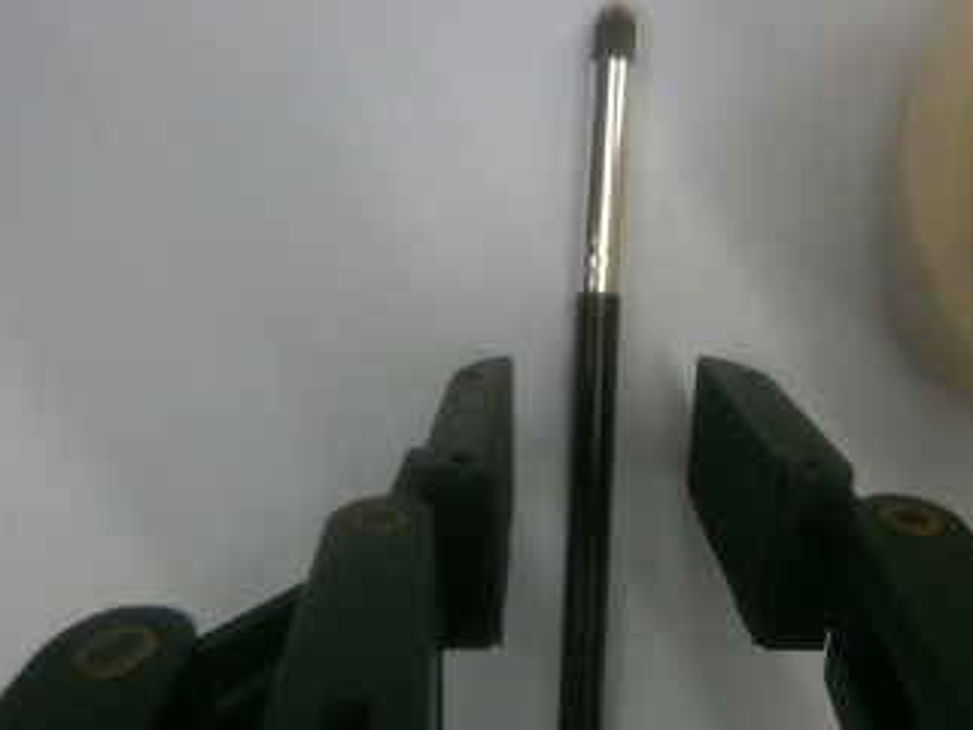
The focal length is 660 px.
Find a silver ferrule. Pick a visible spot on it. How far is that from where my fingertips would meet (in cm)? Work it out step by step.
Where the fingertips would meet: pixel (595, 403), depth ≈ 11.2 cm
Silver ferrule: pixel (609, 68), depth ≈ 11.9 cm
Forward = object depth - fingertip depth = 11.9 - 11.2 = 0.7 cm
Right of the fingertips ≈ 0.3 cm
Down from the fingertips ≈ -6.0 cm
Straight-line distance = sqrt(forward^2 + right^2 + down^2) = sqrt(0.7^2 + 0.3^2 + (-6.0)^2) = 6.0 cm
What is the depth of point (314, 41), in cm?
12.2
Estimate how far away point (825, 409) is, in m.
0.119
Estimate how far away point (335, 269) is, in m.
0.121
